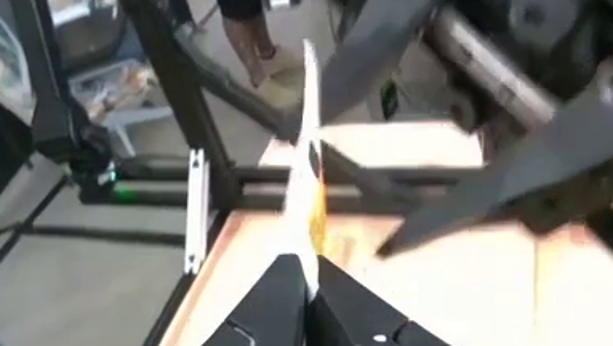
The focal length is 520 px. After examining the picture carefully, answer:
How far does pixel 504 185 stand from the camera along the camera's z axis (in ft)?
0.498

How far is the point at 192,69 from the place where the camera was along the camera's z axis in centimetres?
57.1

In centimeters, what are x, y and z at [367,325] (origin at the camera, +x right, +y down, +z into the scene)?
(0.8, 2.2, 7.4)

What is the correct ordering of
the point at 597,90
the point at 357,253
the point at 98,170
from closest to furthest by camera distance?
the point at 597,90 < the point at 357,253 < the point at 98,170

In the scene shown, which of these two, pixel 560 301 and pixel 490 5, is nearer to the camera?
pixel 490 5

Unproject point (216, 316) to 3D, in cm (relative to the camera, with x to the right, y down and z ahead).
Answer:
(-10.3, 16.3, 57.8)

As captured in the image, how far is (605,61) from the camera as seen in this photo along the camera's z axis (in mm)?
177

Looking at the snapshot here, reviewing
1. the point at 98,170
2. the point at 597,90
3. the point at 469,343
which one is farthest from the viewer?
the point at 98,170

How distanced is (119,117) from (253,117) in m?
2.246

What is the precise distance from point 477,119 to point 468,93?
0.036 feet

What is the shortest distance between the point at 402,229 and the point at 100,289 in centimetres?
196.8

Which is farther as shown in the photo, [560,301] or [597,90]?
[560,301]

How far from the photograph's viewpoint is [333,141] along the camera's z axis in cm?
77.7

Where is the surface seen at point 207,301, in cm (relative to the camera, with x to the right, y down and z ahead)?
(-11.8, 15.2, 59.8)

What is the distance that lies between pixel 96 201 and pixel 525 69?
75.2cm

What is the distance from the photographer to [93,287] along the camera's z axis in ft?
6.255

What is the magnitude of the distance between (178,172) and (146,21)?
0.997 feet

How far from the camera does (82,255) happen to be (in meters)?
2.079

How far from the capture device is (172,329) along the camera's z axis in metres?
0.577

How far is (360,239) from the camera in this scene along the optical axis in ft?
2.030

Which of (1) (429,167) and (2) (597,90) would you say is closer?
(2) (597,90)

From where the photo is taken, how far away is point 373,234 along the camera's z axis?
621 millimetres

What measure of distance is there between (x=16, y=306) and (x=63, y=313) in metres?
0.260
